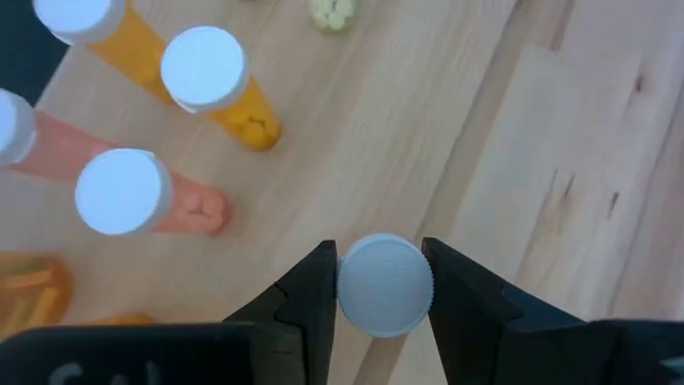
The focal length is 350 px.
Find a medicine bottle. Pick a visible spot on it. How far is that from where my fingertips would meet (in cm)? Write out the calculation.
Where the fingertips would meet: at (377, 256), depth ≈ 11.0 cm
Medicine bottle: at (385, 286), depth ≈ 9.0 cm
Ahead = object depth − fingertip depth = 9.0 − 11.0 = -2.0 cm
Right of the fingertips ≈ 0.0 cm
Down from the fingertips ≈ 0.4 cm
Straight-line distance = √(ahead² + right² + down²) = √((-2.0)² + 0.0² + 0.4²) = 2.0 cm
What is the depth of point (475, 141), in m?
0.21
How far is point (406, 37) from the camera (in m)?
0.17
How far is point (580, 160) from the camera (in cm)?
20.7
